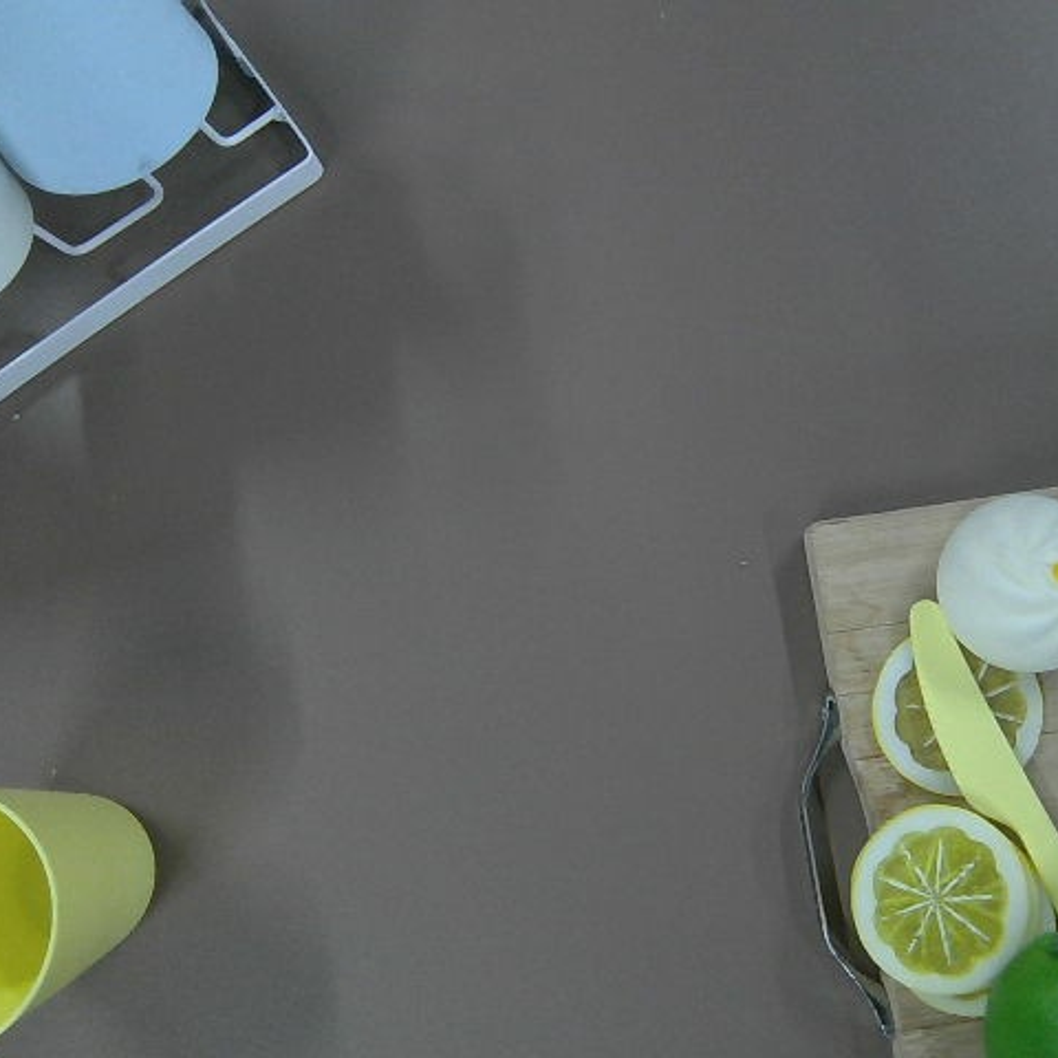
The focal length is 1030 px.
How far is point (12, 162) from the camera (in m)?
0.310
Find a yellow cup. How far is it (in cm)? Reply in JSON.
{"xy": [5, 904], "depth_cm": 36.7}
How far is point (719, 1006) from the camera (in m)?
0.359
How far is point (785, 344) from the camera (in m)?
0.396
